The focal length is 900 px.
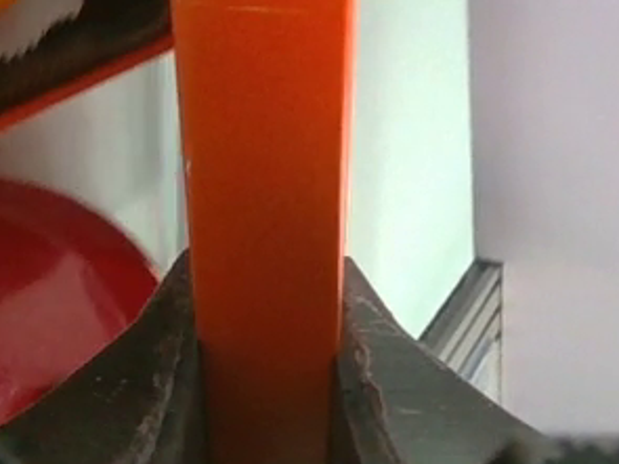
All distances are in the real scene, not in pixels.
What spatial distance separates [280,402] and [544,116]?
2.311 ft

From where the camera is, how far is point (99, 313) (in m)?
0.362

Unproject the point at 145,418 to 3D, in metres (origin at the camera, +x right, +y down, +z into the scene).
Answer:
(-0.015, 0.016, 0.081)

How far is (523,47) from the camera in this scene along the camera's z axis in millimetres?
750

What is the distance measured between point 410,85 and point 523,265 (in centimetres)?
29.8

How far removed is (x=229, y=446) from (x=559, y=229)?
74.3cm

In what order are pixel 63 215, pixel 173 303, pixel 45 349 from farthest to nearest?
1. pixel 45 349
2. pixel 63 215
3. pixel 173 303

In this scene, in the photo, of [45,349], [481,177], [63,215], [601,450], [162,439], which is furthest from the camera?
[481,177]

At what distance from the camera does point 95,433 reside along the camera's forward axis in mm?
77

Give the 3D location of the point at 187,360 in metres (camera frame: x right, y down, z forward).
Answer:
(-0.013, 0.014, 0.098)

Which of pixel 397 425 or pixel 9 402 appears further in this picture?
pixel 9 402

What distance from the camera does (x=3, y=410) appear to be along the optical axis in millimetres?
325

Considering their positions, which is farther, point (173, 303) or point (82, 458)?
point (173, 303)

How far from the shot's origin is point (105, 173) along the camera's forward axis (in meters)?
0.359

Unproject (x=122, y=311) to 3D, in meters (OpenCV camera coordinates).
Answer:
(-0.077, 0.032, 0.371)

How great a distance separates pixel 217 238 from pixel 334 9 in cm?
2.9

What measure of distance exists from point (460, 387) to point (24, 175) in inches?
10.15

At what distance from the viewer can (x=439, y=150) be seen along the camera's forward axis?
694 millimetres

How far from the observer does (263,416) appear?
0.108m

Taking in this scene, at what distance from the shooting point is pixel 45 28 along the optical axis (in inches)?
11.30

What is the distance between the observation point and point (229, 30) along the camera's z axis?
0.262 ft
